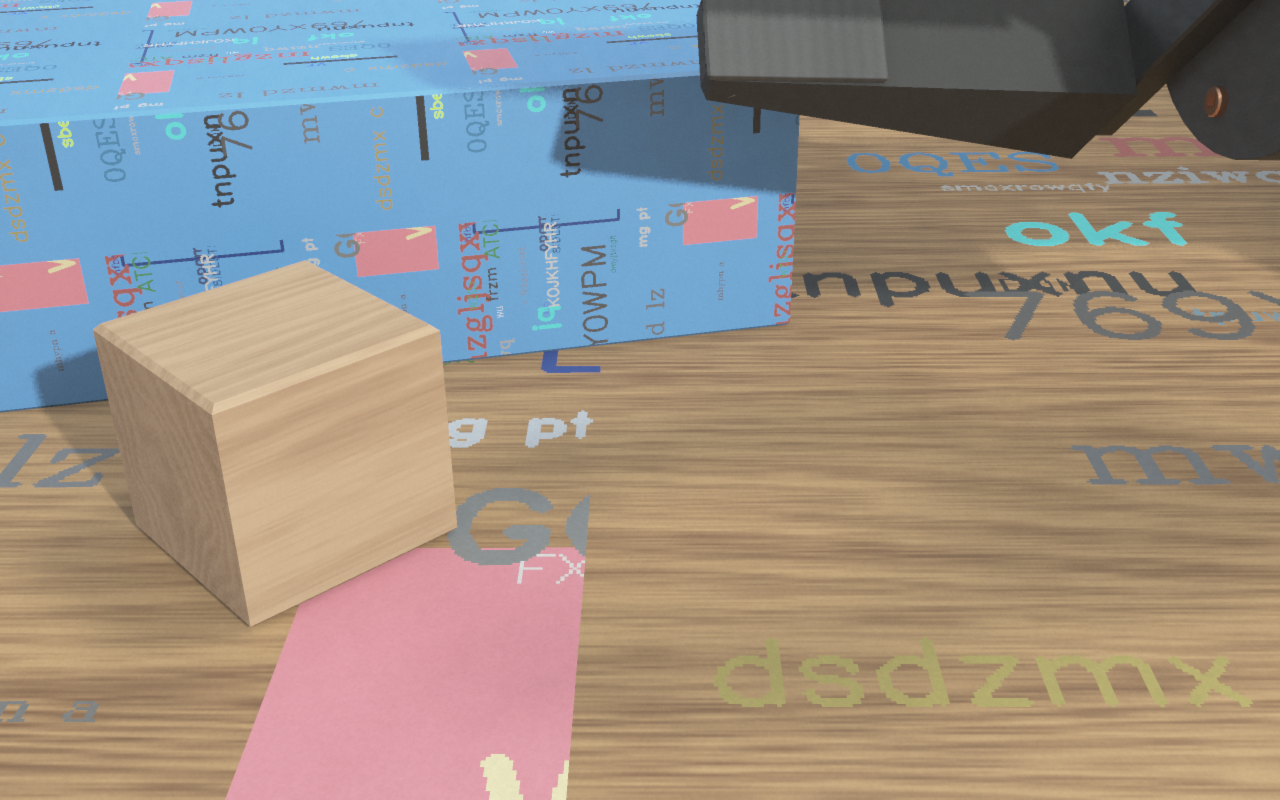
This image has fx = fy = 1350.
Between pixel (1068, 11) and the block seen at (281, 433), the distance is 15.1cm.
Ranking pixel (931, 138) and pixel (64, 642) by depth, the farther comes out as pixel (931, 138).
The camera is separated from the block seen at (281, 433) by 20.3cm.
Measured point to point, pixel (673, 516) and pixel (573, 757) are 6.2cm apart.
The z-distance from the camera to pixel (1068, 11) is 23.5cm.
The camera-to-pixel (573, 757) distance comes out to 18.7cm.
